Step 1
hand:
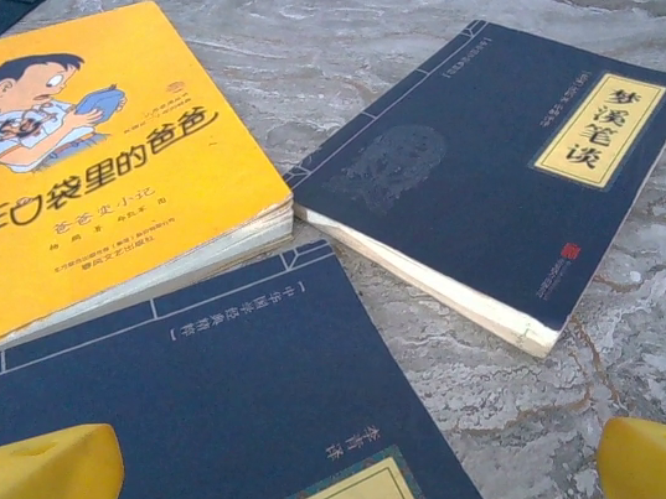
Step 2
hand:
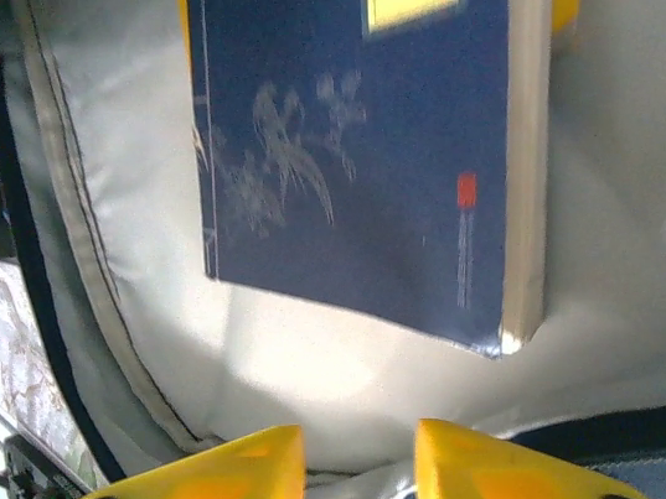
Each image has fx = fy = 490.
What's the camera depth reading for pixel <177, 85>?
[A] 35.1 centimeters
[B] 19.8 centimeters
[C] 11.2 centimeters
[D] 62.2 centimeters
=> B
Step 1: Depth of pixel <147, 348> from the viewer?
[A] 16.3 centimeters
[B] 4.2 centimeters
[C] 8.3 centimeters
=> A
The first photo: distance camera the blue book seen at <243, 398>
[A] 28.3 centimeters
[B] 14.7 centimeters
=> B
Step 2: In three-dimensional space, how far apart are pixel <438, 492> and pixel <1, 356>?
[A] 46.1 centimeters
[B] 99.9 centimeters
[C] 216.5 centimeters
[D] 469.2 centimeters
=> A
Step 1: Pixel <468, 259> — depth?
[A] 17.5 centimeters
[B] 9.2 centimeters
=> A
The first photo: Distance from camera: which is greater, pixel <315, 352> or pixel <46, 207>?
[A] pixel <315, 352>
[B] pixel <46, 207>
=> B
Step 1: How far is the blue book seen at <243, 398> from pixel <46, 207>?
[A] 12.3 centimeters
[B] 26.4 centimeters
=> A
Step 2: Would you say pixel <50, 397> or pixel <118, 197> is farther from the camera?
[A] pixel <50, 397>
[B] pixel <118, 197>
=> A
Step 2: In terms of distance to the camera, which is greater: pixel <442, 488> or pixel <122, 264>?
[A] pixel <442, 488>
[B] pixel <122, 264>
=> B
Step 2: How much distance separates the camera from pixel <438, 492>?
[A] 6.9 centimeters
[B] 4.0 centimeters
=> A
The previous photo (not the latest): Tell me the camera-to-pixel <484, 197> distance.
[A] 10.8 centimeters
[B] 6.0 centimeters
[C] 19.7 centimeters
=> C
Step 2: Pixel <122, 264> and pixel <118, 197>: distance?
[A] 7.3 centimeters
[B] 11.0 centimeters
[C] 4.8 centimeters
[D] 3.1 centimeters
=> D
